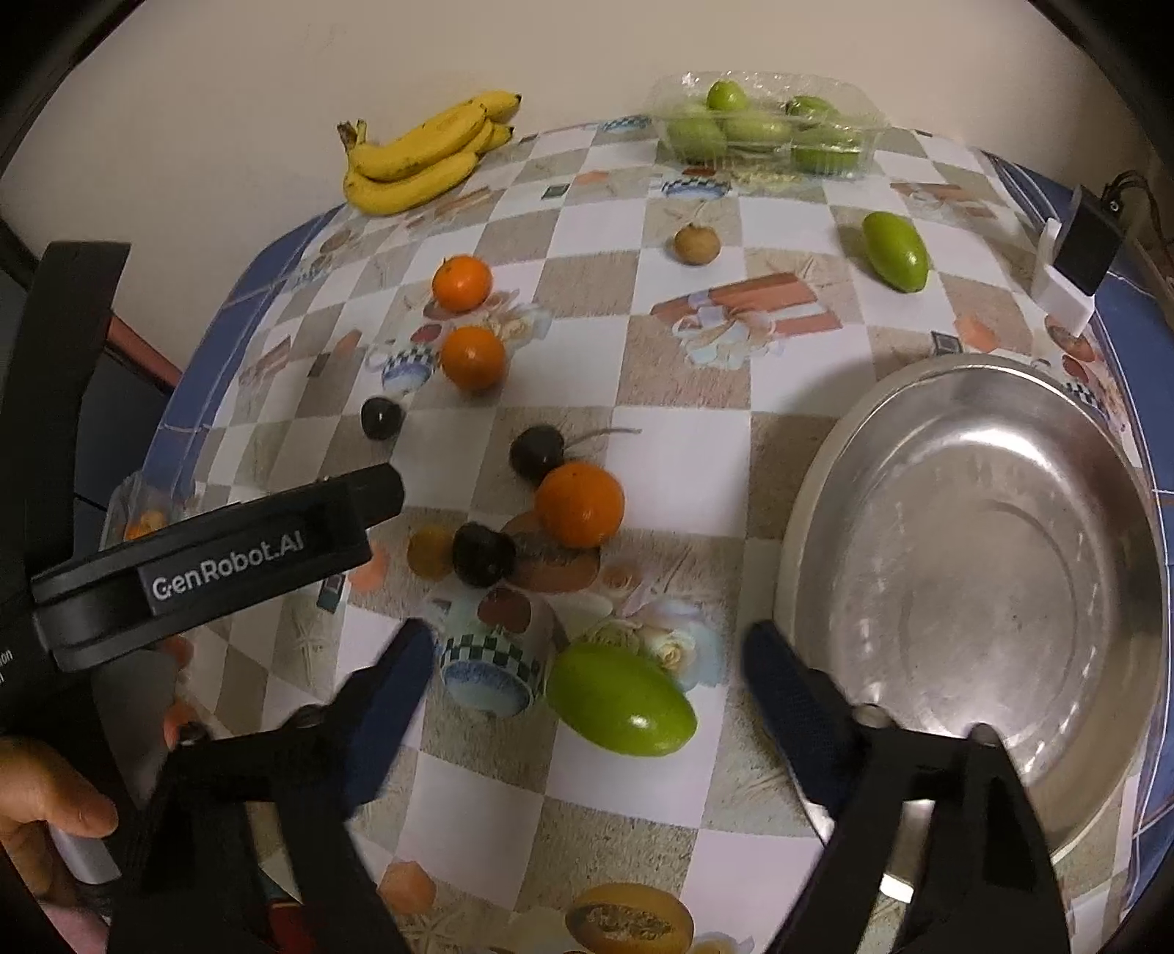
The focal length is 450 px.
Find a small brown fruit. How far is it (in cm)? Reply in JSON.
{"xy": [695, 243], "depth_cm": 22.2}
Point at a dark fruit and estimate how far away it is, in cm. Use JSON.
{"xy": [483, 555], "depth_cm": 19.1}
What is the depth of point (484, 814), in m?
0.166
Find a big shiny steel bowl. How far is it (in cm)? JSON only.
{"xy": [947, 514], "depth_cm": 15.3}
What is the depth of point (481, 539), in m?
0.192
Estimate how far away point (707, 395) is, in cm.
20.9
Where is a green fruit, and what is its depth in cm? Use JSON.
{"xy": [609, 693], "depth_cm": 14.6}
